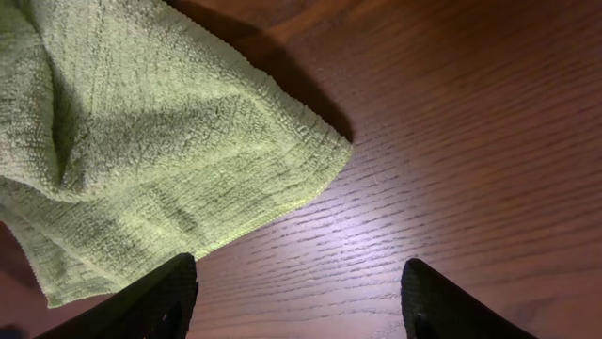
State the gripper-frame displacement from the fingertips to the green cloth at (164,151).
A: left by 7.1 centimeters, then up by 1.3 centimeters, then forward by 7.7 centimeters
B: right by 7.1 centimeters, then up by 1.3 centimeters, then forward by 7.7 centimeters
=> A
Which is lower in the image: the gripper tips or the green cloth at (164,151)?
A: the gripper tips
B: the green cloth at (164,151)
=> A
